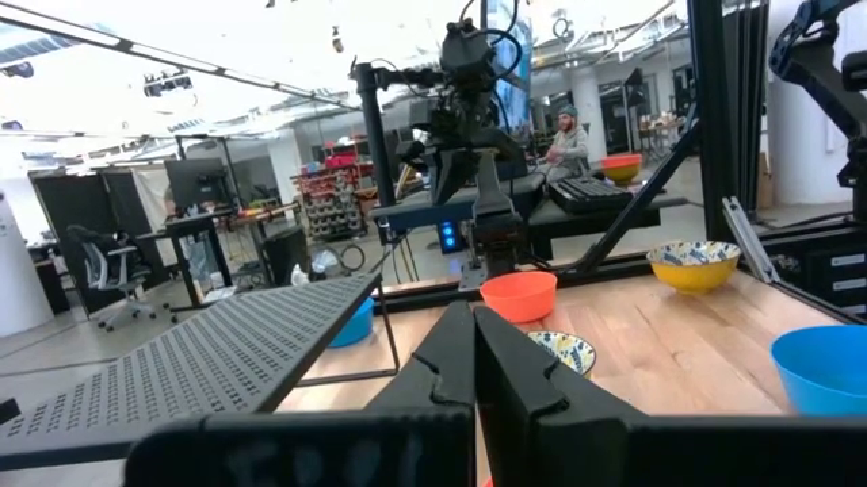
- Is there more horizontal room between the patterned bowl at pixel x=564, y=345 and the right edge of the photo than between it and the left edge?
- no
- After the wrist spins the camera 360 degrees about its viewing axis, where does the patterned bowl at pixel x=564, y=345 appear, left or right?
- right
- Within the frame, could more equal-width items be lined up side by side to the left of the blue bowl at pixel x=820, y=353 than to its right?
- yes
